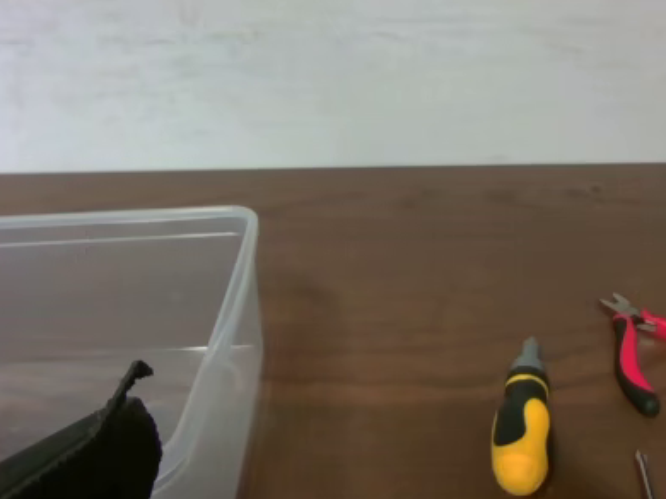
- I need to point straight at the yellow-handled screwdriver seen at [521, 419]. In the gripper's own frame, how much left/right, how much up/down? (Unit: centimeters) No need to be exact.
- 5 cm to the right, 12 cm down
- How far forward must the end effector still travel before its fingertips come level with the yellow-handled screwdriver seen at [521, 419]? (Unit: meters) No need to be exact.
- 0.14 m
